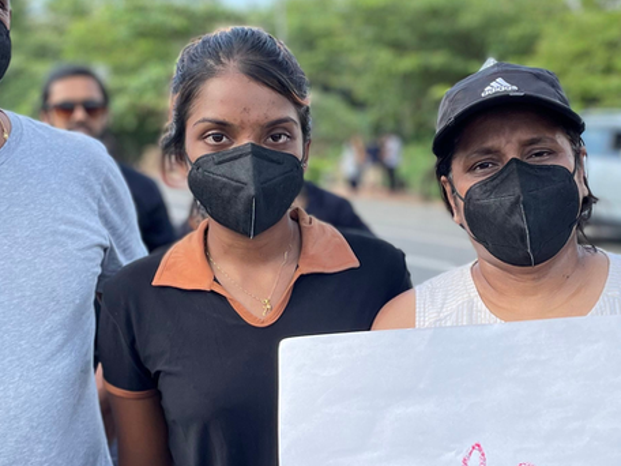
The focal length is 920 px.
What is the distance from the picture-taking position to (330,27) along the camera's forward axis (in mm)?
29861

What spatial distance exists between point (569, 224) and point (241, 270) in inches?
28.0

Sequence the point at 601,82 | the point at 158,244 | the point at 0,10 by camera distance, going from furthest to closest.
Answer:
the point at 601,82, the point at 158,244, the point at 0,10

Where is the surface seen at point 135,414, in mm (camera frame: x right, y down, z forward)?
(-372, 389, 1988)

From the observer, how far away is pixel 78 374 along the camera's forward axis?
6.53 feet

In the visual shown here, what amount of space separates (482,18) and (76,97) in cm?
2201

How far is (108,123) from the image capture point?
17.0 ft

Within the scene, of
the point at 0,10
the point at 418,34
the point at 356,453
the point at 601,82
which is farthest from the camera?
the point at 418,34

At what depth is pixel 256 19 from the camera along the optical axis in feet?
122

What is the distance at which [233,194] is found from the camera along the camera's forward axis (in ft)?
6.45

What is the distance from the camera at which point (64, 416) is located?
76.7 inches

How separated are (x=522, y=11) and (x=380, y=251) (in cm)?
2544

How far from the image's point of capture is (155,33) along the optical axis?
35835 millimetres

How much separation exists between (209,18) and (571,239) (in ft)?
120

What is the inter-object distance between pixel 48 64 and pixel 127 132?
7.17 m

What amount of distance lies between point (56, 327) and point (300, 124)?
68cm

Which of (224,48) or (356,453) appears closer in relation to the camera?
(356,453)

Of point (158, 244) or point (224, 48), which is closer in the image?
point (224, 48)

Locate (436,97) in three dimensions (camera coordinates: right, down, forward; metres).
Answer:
(3.51, -3.76, 25.65)

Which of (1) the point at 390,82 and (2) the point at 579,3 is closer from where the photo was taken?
(2) the point at 579,3

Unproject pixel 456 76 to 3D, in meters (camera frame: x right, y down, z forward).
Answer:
(4.13, -4.39, 26.01)

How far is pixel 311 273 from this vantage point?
1.96 metres

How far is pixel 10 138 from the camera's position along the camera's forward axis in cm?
204
